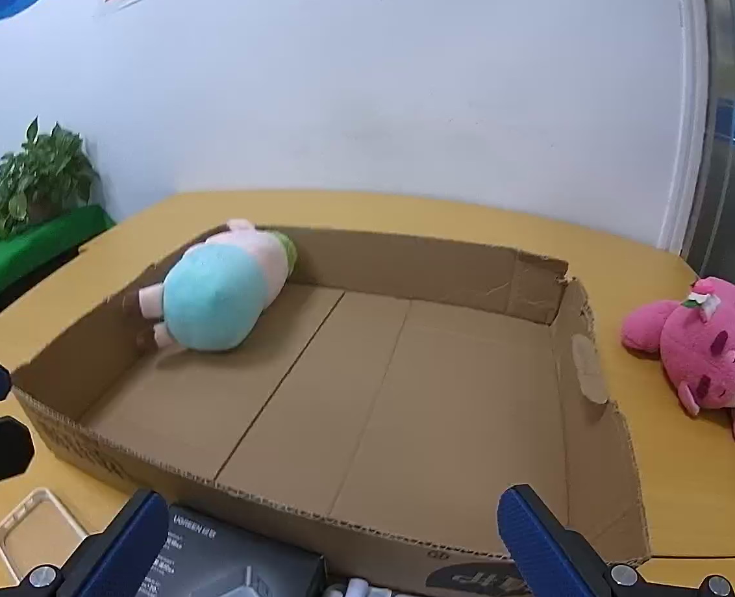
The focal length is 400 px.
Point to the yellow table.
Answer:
(688, 507)

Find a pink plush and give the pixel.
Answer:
(711, 355)

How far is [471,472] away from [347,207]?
2.126ft

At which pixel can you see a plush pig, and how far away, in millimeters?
[217, 299], 332 millimeters

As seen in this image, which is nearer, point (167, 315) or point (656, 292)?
point (167, 315)

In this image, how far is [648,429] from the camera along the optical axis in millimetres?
305

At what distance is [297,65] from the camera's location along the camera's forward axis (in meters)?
0.814

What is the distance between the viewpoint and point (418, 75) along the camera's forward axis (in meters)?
0.776

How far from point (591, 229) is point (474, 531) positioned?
814mm

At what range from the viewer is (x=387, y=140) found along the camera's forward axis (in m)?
0.867

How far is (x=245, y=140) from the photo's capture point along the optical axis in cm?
93.3

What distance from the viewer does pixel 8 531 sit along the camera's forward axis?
7.11 inches

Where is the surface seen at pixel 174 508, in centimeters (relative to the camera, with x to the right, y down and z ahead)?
(-11.3, 12.0, 19.1)

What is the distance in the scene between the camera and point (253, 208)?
835 millimetres

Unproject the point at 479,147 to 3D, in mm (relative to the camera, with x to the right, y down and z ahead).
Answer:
(250, -343, 825)

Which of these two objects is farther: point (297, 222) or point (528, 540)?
point (297, 222)

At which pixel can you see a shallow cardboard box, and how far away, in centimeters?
(396,390), 33.8 centimeters

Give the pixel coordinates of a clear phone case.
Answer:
(32, 533)

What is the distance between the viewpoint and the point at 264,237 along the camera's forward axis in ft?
1.412

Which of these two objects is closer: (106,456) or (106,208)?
(106,456)

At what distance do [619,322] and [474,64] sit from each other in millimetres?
599

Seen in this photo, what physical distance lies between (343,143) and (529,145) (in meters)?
0.419
